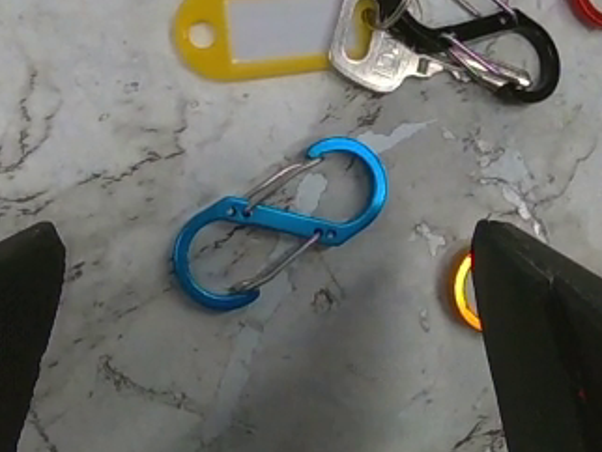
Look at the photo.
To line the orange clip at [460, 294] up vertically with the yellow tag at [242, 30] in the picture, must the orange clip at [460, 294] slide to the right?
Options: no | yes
no

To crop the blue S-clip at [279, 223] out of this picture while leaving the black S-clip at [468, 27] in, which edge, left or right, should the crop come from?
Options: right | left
left

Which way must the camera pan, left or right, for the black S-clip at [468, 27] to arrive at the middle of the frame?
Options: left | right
right

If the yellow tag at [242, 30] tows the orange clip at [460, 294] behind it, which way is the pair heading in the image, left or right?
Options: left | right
left

